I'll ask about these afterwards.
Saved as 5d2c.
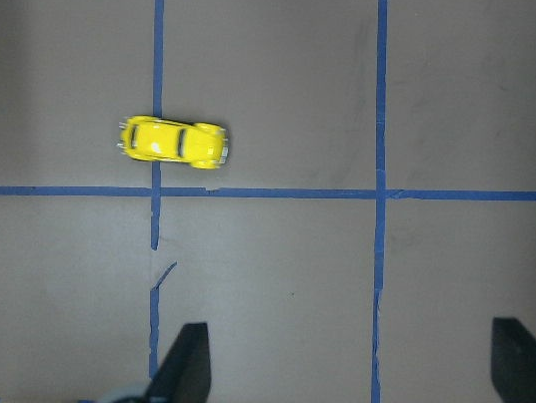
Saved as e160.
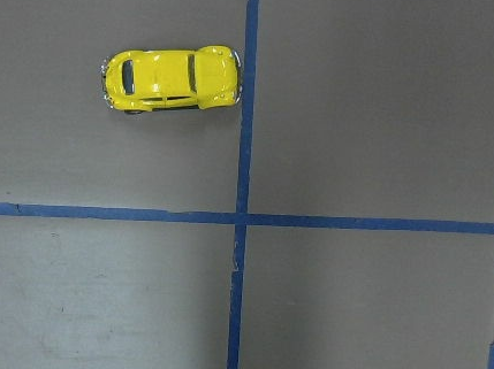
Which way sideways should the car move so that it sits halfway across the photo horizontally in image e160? Right
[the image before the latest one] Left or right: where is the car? Left
